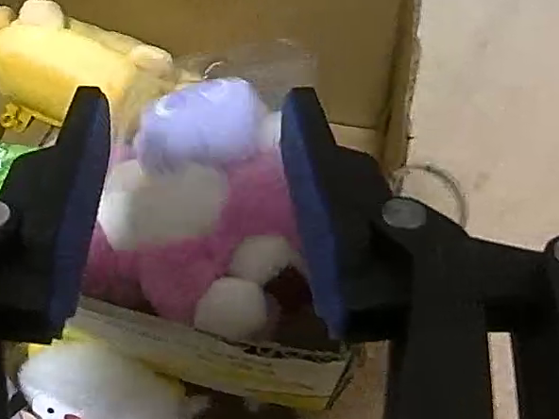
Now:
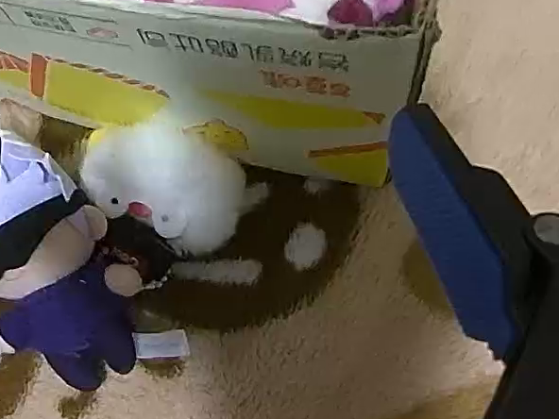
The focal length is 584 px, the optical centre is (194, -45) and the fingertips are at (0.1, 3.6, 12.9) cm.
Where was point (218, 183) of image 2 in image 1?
[153, 402]
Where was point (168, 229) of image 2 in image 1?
out of view
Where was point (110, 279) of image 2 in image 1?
out of view
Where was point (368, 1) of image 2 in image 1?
[308, 281]
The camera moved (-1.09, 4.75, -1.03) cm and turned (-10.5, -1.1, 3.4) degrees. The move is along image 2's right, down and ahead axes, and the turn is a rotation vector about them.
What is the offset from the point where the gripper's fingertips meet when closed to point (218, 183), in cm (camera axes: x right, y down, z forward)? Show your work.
Match in image 1: (153, 402)
Lens distortion: too large to triangulate
Estimated depth ≈ 19.6 cm
Right of the camera ≈ 0.9 cm
Down from the camera ≈ 8.1 cm
From the fingertips = (right, down, depth) - fingertips = (0.9, 8.1, 19.6) - (0.1, 3.6, 12.9) = (0.8, 4.5, 6.7) cm
Between the fingers? no
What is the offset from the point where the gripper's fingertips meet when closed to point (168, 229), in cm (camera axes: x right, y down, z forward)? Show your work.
Match in image 1: out of view, so can't triangulate
Estimated depth ≈ 19.2 cm
Right of the camera ≈ -0.9 cm
Down from the camera ≈ 9.8 cm
From the fingertips = (right, down, depth) - fingertips = (-0.9, 9.8, 19.2) - (0.1, 3.6, 12.9) = (-1.0, 6.2, 6.3) cm
Between the fingers? no
